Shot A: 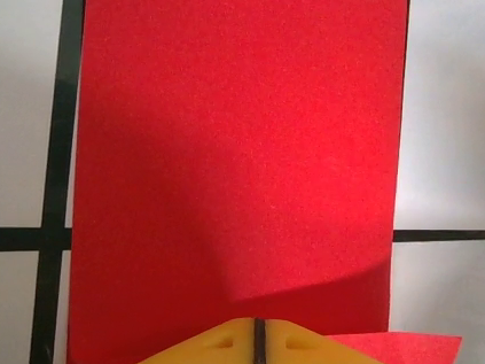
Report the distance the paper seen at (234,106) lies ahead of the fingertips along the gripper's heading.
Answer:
2.9 centimeters
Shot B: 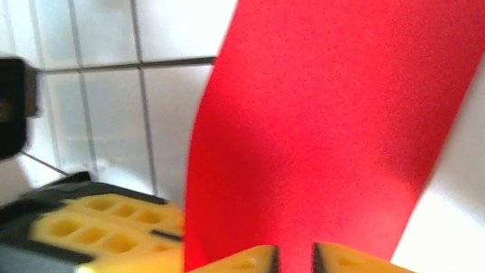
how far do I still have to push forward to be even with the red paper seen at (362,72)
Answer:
4.4 centimeters
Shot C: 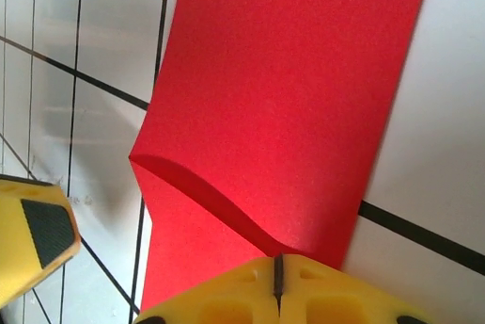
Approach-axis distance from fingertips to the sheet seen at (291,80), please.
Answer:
3.6 centimeters
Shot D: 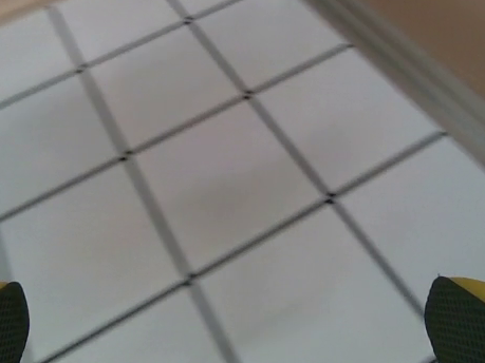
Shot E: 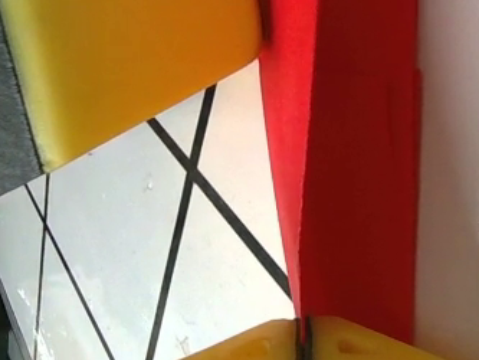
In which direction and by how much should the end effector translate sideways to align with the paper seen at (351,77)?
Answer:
right: 0.7 centimeters
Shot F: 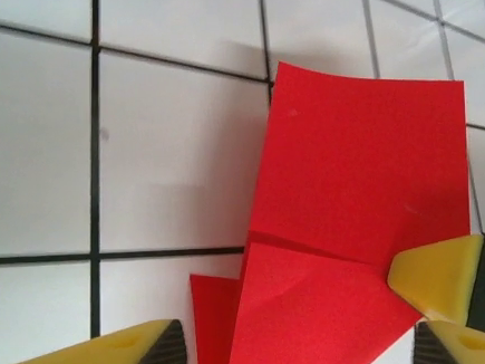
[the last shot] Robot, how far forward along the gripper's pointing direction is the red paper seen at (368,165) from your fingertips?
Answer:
12.0 centimeters
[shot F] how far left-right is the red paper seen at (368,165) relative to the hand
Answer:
right: 3.3 centimeters
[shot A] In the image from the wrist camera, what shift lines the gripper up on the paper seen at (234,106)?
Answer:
left: 0.6 centimeters, up: 4.1 centimeters
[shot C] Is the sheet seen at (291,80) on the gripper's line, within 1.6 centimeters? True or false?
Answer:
false
